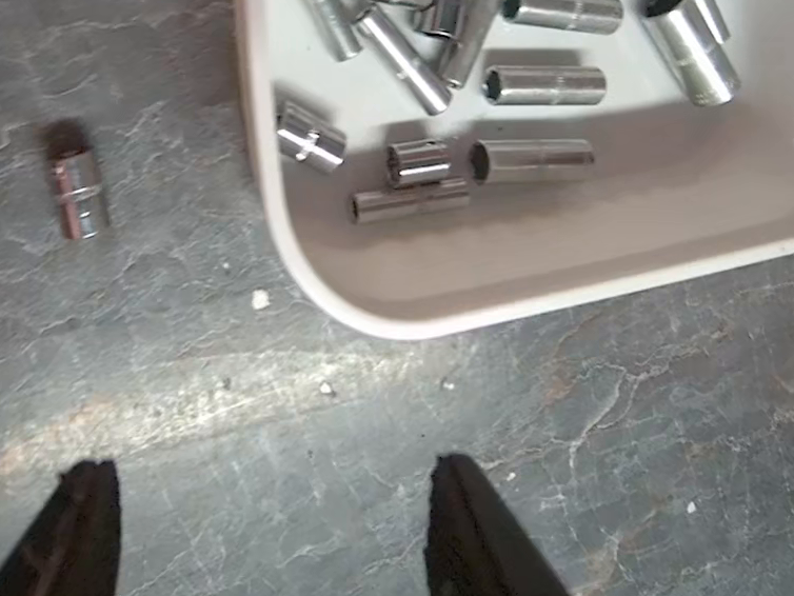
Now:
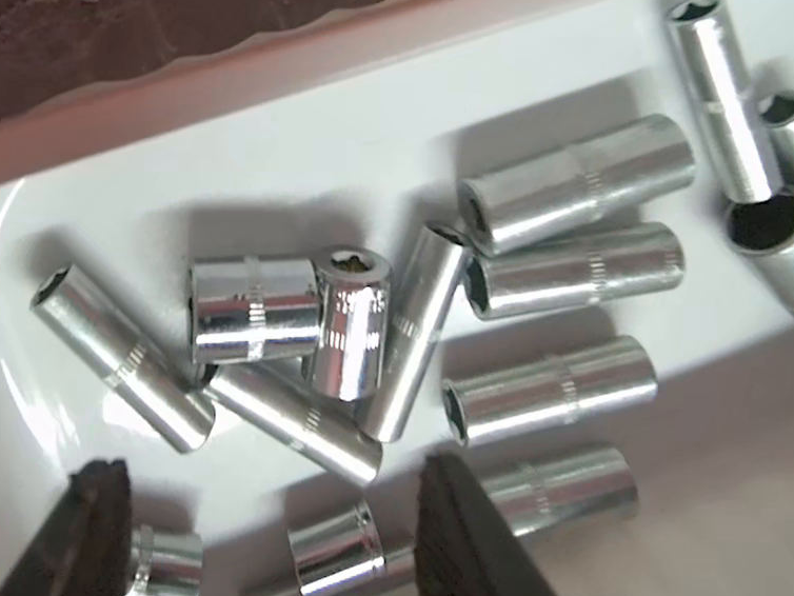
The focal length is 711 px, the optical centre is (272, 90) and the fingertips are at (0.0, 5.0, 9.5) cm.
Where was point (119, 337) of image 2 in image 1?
out of view
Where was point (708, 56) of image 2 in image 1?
out of view
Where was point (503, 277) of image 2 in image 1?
out of view
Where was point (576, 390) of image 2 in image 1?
[564, 82]
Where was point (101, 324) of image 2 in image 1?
out of view
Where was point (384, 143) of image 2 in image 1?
out of view
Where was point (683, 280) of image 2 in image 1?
[620, 30]
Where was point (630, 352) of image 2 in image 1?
[593, 72]
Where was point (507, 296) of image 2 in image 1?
[530, 8]
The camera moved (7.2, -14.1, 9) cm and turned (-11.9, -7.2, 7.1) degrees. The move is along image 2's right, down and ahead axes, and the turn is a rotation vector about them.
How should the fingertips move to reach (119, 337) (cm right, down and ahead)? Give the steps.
Match in image 1: out of view, so can't triangulate
Depth by eye ≈ 14.6 cm
Right of the camera ≈ -3.1 cm
Down from the camera ≈ 4.7 cm
Offset = (right, down, depth) - fingertips = (-3.1, 4.7, 14.6) - (0.0, 5.0, 9.5) = (-3.1, -0.3, 5.1) cm
Between the fingers? no
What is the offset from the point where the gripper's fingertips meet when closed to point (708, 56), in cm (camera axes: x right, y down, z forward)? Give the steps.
Match in image 1: out of view, so can't triangulate
Depth by eye ≈ 15.8 cm
Right of the camera = (x - centre x) · depth / focal length = (708 - 272) · 15.8 / 711 = 9.7 cm
Down from the camera = (y - centre y) · depth / focal length = (56 - 90) · 15.8 / 711 = -0.8 cm
Offset = (right, down, depth) - fingertips = (9.7, -0.8, 15.8) - (0.0, 5.0, 9.5) = (9.7, -5.8, 6.3) cm
Between the fingers? no
